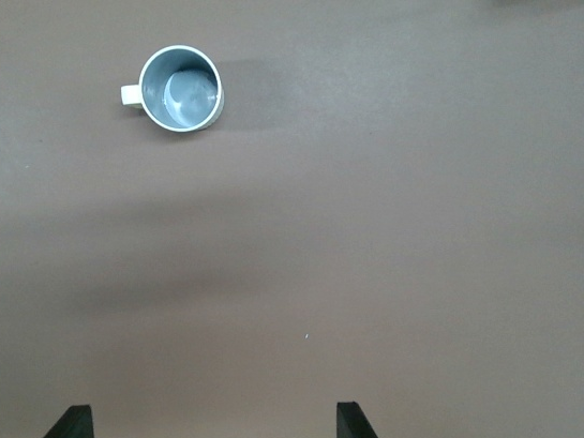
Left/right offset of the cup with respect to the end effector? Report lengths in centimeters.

Left: 6.3 cm

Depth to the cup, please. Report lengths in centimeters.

50.6 cm

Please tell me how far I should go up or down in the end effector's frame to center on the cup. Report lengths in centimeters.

Up: 22.1 cm

